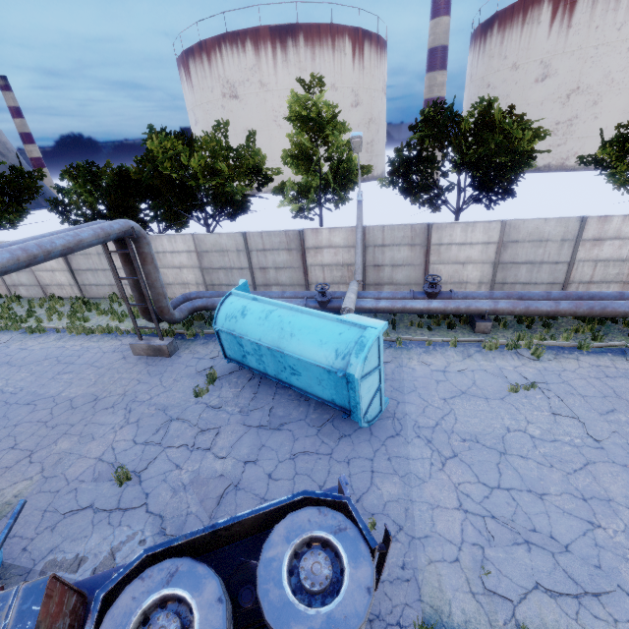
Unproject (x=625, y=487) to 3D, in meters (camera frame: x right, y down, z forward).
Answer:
(6.51, 3.63, 6.58)

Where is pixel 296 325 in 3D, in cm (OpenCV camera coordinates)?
(-51, 32, 878)

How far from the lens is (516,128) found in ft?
44.9

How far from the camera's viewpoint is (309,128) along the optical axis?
59.3 ft

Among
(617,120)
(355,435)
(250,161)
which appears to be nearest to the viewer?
(355,435)

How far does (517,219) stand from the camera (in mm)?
13000

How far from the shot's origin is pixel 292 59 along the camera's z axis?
64.4m

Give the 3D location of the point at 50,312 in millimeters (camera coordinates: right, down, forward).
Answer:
(-14644, -136, 17453)

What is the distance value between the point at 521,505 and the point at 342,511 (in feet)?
15.2

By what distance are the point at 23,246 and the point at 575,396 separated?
49.8 feet

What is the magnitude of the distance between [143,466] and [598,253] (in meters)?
17.9

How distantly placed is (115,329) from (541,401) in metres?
17.0

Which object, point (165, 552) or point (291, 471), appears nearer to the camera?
point (165, 552)

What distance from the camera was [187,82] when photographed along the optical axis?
74875mm

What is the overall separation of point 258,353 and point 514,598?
24.6 ft

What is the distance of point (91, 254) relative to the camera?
1811 centimetres

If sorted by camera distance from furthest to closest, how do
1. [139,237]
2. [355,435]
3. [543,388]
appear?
[139,237] → [543,388] → [355,435]

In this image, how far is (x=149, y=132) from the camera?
16906 millimetres

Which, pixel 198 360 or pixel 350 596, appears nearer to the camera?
pixel 350 596

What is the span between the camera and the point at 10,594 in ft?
10.2

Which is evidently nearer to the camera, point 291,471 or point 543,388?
point 291,471

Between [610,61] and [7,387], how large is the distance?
8957 cm

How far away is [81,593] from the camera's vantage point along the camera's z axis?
365cm
